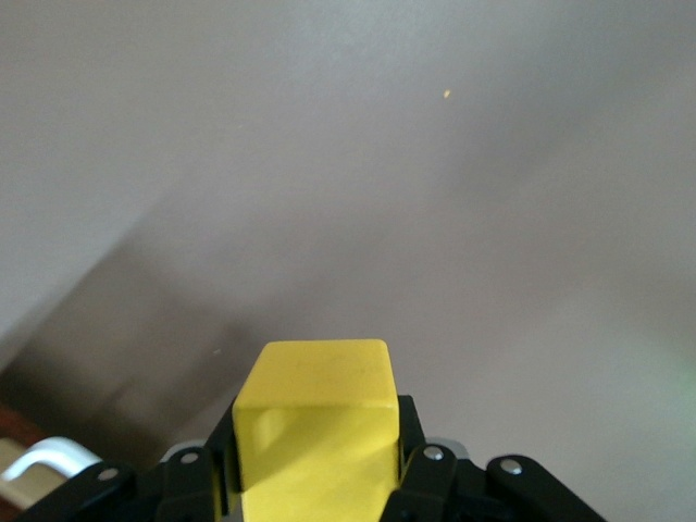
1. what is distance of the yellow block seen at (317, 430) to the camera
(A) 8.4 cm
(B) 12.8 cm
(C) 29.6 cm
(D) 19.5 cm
B
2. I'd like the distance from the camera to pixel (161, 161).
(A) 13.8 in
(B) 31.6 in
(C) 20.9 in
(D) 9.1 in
A
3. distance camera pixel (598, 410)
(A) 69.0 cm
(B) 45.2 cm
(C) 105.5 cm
B
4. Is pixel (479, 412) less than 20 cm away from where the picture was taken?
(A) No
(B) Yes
A
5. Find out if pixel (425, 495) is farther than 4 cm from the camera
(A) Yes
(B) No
A
